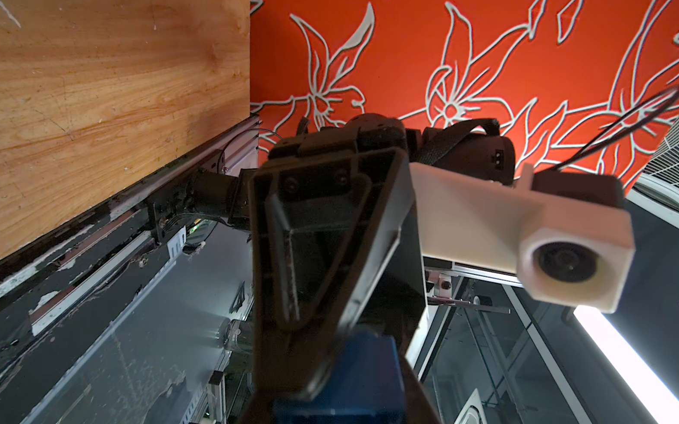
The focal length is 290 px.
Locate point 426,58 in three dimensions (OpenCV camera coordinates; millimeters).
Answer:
(189, -315, 630)

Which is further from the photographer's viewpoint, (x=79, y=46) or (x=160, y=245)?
(x=160, y=245)

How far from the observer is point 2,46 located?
18.0cm

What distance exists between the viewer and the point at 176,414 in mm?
531

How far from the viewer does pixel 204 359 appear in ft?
2.039

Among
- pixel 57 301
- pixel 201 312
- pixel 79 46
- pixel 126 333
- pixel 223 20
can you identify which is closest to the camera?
pixel 79 46

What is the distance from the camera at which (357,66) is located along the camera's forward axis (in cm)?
64.0

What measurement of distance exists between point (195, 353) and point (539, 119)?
0.888m

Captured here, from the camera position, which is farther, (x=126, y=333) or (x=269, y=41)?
(x=269, y=41)

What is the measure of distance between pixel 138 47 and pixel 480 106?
0.659 meters

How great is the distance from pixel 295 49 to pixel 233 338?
0.680 m

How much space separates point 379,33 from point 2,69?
587 millimetres

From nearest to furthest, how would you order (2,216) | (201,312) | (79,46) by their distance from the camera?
(2,216), (79,46), (201,312)

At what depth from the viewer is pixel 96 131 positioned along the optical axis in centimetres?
26.0

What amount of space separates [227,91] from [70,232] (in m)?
0.338

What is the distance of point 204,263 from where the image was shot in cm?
54.3

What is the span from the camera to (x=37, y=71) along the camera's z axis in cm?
20.3

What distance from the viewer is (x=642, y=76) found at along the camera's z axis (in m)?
0.632

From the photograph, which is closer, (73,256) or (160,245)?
(73,256)

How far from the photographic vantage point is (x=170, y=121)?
36.3 centimetres

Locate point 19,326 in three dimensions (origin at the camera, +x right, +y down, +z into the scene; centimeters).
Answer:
(-25.3, 8.5, 22.6)

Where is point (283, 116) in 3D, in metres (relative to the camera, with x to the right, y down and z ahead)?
(-0.139, -0.220, 0.703)

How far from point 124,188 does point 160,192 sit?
62 mm
